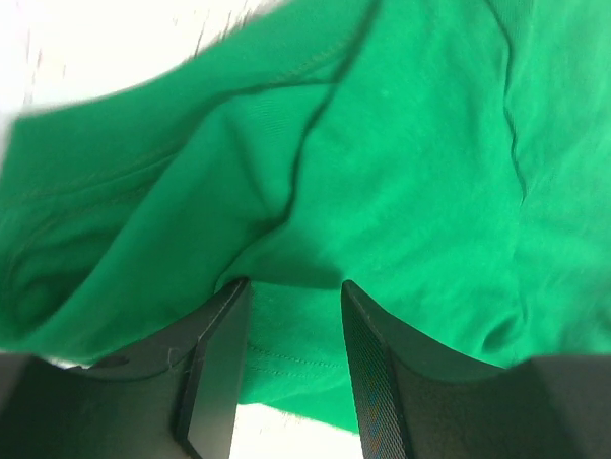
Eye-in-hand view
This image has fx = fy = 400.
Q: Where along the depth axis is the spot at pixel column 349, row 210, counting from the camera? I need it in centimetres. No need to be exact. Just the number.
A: 14
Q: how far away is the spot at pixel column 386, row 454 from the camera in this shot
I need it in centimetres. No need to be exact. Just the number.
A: 7
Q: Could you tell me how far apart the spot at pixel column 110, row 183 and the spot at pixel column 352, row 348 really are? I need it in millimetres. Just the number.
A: 81
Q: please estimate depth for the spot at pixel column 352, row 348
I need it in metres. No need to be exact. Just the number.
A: 0.11
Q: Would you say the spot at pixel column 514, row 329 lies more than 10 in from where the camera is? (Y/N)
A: N
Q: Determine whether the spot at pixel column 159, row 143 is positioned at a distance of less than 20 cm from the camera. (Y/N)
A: Y
